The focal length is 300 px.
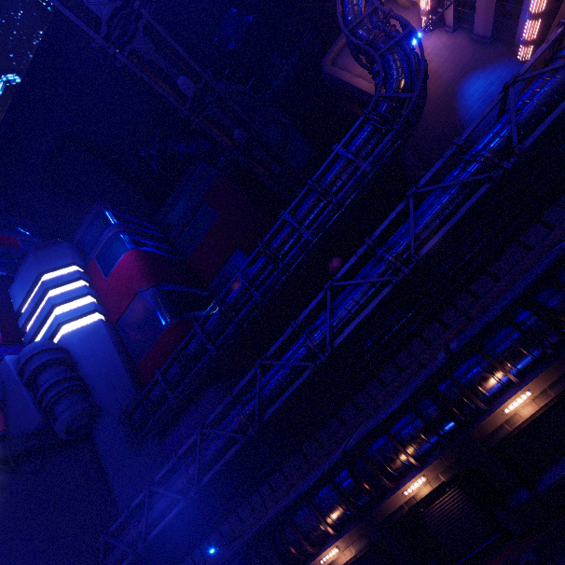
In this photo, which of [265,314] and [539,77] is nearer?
[539,77]

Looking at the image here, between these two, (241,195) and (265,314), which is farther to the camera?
(241,195)

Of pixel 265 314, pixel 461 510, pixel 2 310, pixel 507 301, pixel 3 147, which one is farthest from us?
pixel 3 147

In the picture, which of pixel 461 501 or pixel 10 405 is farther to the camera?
pixel 10 405

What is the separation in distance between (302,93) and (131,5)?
4926 cm

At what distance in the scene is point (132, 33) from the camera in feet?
45.7

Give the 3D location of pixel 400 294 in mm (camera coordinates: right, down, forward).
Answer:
(5173, 500, 13175)

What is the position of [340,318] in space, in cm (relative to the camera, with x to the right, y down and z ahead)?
(249, 153, 1286)

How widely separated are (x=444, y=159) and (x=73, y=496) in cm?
2866

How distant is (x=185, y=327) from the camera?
25.9 meters

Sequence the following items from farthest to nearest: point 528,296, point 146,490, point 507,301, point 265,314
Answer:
point 265,314, point 146,490, point 528,296, point 507,301

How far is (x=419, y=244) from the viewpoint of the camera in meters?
12.0

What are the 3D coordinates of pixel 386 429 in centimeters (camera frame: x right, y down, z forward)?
(438, 618, 1278)

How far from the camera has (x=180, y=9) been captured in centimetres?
5123

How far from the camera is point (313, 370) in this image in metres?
13.4

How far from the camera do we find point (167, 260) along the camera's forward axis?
33414mm

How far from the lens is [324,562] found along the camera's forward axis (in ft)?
42.9

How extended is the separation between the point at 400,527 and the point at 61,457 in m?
22.0

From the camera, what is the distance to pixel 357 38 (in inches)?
730

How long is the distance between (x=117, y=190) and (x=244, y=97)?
32845 mm

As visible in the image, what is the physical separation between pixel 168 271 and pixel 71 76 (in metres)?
44.1

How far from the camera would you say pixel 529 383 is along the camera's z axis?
1065 centimetres

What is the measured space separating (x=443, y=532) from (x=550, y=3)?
2710 centimetres
